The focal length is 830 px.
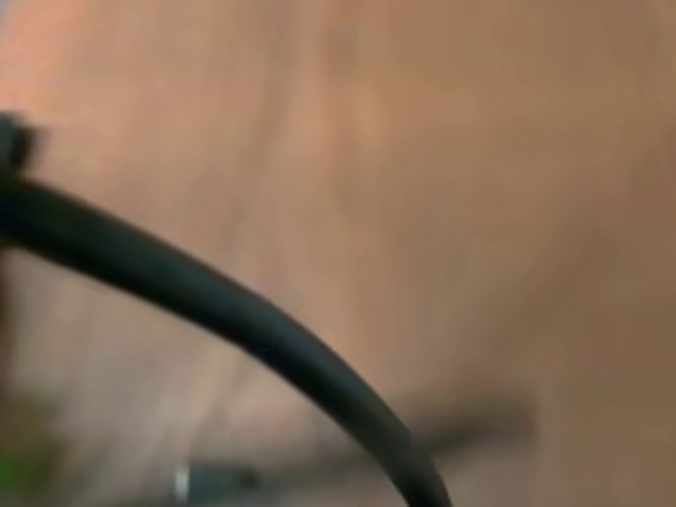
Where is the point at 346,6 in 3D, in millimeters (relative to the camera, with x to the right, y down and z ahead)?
(8, -159, 554)

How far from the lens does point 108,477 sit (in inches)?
15.87

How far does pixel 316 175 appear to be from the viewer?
48.0 cm

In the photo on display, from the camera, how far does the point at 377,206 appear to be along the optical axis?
45.9 centimetres

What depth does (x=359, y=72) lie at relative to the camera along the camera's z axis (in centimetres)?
51.7

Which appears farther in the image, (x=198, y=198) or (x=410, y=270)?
(x=198, y=198)

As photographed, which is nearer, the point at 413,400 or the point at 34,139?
the point at 413,400

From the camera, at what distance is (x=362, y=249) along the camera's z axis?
1.460ft

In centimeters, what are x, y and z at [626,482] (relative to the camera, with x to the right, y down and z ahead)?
(12.6, 10.0, 34.7)

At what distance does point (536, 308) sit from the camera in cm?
40.3

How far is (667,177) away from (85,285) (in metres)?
0.320

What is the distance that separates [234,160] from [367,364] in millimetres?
162

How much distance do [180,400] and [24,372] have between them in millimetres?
91

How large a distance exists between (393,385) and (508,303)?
0.071 metres

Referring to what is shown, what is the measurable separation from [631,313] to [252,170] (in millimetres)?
229

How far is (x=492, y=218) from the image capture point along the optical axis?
438mm

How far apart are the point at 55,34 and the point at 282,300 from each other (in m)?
0.286

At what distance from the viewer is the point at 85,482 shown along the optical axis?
1.326 feet

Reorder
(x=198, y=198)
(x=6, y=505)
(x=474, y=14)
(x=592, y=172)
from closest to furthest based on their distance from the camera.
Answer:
(x=6, y=505), (x=592, y=172), (x=198, y=198), (x=474, y=14)

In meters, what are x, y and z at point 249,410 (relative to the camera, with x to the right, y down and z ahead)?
(-0.042, 0.077, 0.407)

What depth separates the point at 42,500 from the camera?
404 mm

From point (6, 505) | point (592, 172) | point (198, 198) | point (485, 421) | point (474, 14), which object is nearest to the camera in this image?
point (485, 421)

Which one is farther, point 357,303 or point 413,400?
point 357,303
